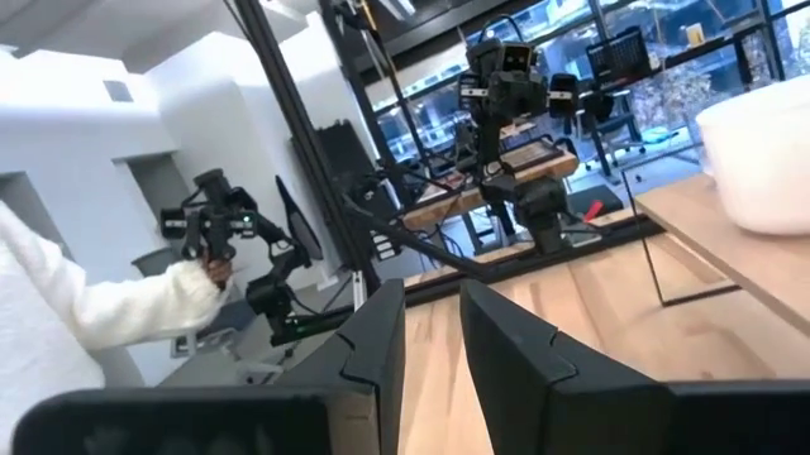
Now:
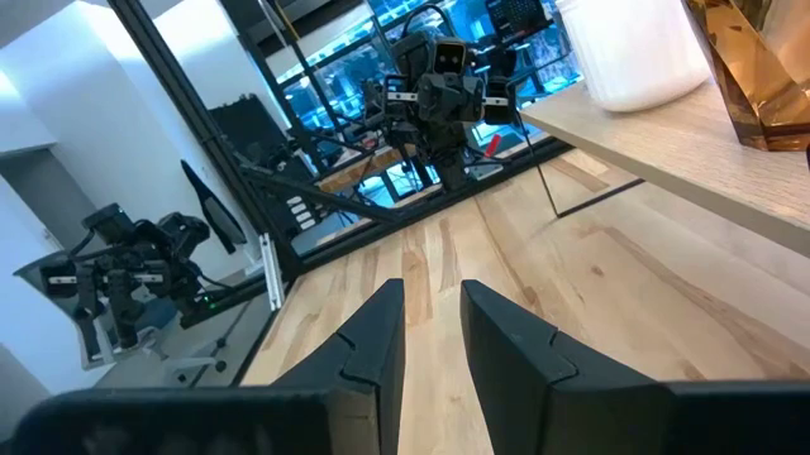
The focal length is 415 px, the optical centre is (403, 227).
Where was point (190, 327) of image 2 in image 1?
[277, 346]
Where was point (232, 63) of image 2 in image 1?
[334, 89]
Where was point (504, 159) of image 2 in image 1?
[603, 229]
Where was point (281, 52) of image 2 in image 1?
[379, 82]
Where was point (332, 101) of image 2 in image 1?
[418, 130]
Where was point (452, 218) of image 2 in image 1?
[544, 283]
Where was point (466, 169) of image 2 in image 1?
[562, 235]
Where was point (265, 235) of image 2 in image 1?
[358, 272]
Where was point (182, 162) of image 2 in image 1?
[277, 177]
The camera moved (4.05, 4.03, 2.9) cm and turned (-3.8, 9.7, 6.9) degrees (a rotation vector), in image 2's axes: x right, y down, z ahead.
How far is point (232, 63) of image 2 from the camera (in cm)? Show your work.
In image 1: (334, 89)
Lens distortion: small
With the camera's turn undone = (334, 89) rotated by (3.8, -9.7, -6.9) degrees = (237, 65)
Disparity in x = 237 - 232 = 5 px, too small to triangulate
Depth by eye ≈ 428.1 cm
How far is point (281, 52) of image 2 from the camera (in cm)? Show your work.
In image 1: (379, 82)
Lens distortion: small
With the camera's turn undone = (379, 82) rotated by (3.8, -9.7, -6.9) degrees = (285, 54)
Disparity in x = 285 - 281 = 4 px, too small to triangulate
Depth by eye ≈ 451.5 cm
